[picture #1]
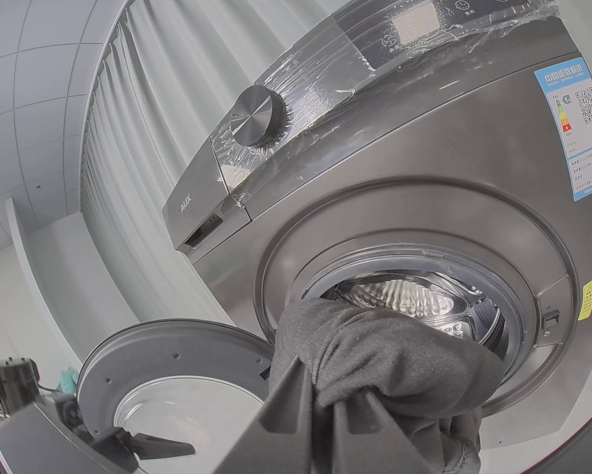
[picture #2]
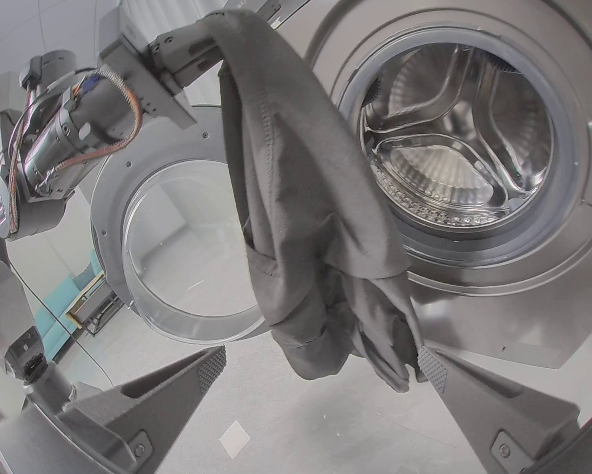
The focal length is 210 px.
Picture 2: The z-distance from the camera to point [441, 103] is 35.6 cm.
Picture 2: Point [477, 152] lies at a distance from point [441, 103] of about 14.5 cm.
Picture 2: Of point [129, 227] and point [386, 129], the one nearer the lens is point [129, 227].
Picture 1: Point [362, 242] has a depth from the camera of 20.8 cm.
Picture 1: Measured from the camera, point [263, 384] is 30.2 cm away.
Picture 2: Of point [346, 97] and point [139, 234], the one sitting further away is point [139, 234].
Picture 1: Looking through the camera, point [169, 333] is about 27.1 cm away.
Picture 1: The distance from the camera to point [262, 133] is 17.9 cm.
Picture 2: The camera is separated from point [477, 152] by 35.8 cm.
